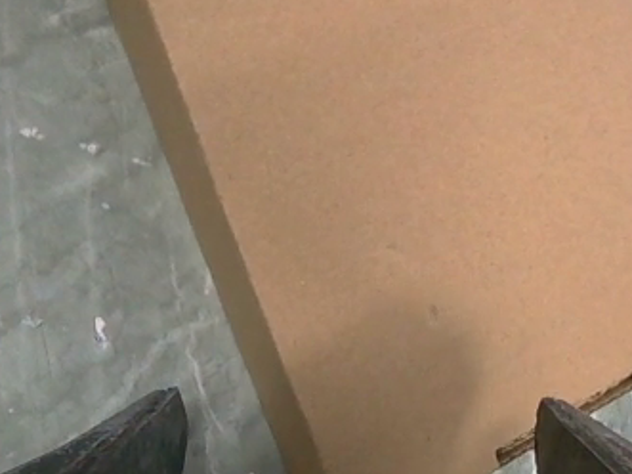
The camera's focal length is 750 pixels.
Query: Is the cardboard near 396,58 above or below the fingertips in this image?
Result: above
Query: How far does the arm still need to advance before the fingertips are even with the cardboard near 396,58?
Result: 7.0 cm
